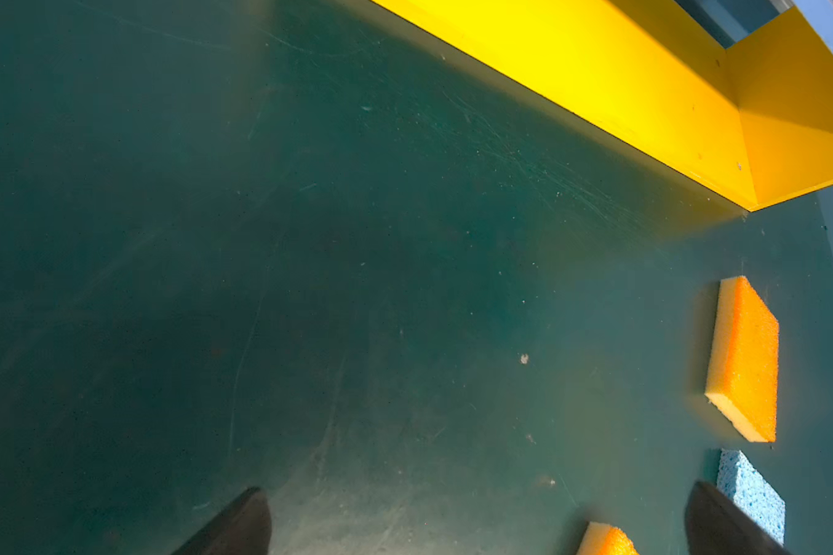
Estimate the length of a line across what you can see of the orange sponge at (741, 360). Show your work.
True size ≈ 12.3 cm
Opposite edges: (740, 432), (744, 277)
Size in the image = √((744 - 740)² + (432 - 277)²) = 155 px
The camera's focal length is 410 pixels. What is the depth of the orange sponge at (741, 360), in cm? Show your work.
Depth = focal length × true size / size in the image = 410 × 12.3 / 155 = 32.5 cm
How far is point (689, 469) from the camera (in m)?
0.29
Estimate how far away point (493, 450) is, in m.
0.20
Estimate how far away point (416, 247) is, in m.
0.20
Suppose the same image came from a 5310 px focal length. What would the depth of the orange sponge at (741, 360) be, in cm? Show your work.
Depth = focal length × true size / size in the image = 5310 × 12.3 / 155 = 421.4 cm
